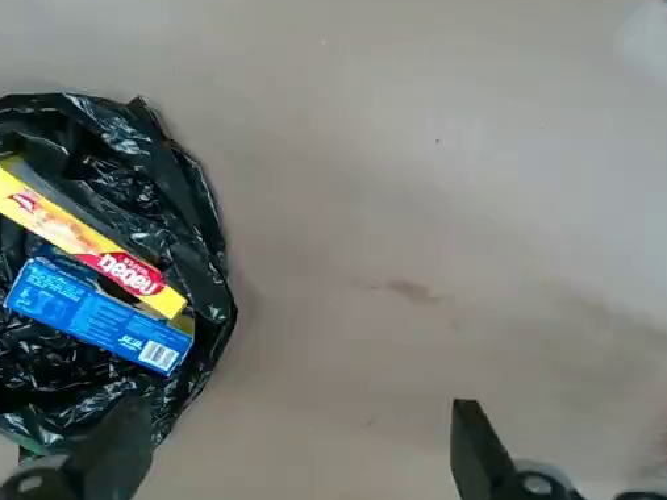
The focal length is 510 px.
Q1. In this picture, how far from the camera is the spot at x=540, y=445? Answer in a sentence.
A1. Its depth is about 82.5cm.

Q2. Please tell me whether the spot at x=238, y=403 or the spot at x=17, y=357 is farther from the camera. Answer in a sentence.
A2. The spot at x=238, y=403 is further.

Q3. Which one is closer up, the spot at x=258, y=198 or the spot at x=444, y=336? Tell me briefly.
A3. The spot at x=258, y=198, I think.

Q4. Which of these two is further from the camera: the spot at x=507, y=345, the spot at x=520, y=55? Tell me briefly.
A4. Farther: the spot at x=507, y=345

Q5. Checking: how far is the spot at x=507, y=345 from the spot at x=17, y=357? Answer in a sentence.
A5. That's roughly 62.0cm.

